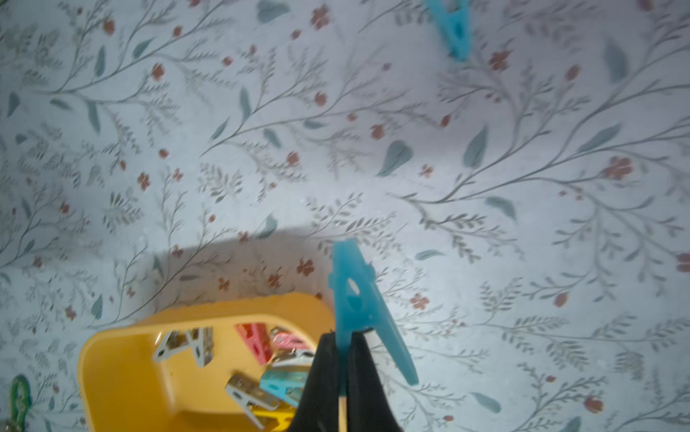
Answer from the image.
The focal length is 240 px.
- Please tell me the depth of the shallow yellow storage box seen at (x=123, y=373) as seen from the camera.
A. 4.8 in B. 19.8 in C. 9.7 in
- C. 9.7 in
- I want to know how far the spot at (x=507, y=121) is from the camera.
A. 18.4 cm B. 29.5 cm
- A. 18.4 cm
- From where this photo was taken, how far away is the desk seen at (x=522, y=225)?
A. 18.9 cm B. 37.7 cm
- A. 18.9 cm
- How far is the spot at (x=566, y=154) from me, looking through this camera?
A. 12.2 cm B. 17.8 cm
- B. 17.8 cm
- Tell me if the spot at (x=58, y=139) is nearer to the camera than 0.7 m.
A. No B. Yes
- B. Yes
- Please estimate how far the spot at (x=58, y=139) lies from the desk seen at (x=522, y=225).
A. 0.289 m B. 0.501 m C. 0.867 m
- B. 0.501 m
